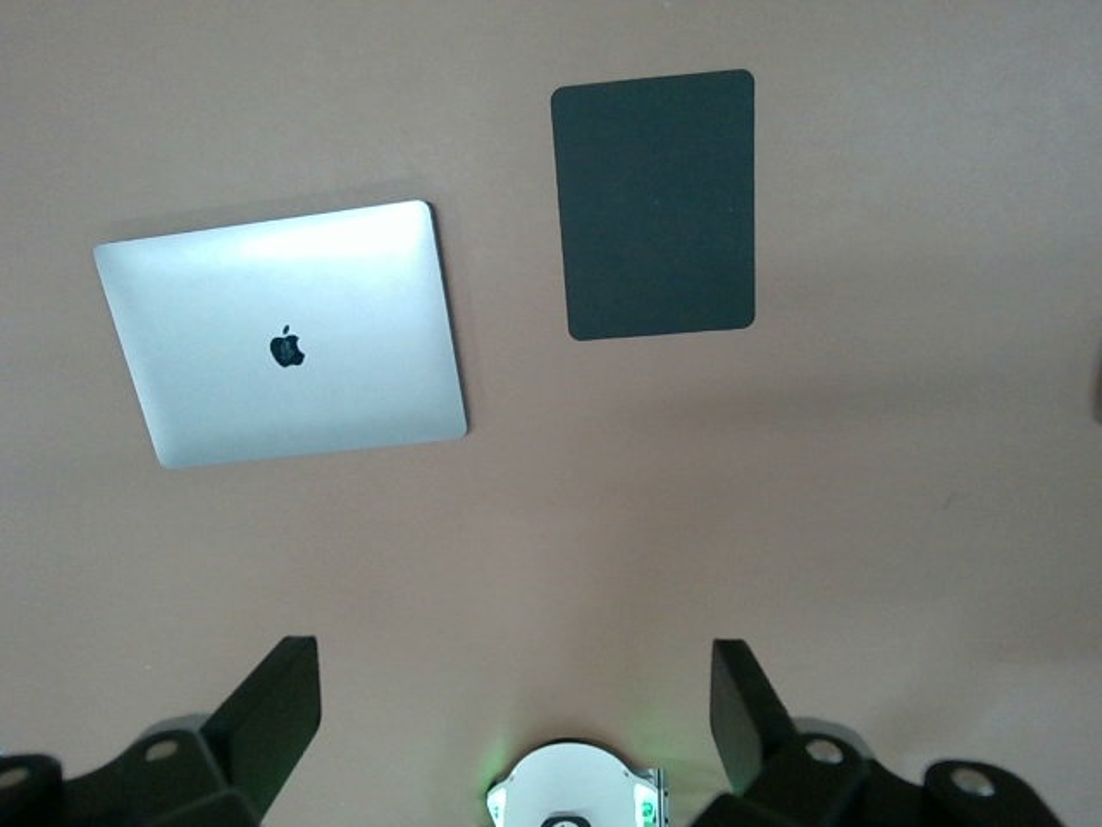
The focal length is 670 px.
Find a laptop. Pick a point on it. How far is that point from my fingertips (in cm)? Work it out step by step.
Where the fingertips would meet: pixel (514, 673), depth ≈ 16.4 cm
Laptop: pixel (288, 336), depth ≈ 60.1 cm
Forward = object depth − fingertip depth = 60.1 − 16.4 = 43.7 cm
Right of the fingertips ≈ -23.2 cm
Down from the fingertips ≈ -13.8 cm
Total distance = √(forward² + right² + down²) = √(43.7² + (-23.2)² + (-13.8)²) = 51.4 cm
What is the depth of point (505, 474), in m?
0.642
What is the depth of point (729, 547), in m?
0.656
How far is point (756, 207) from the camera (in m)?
0.562
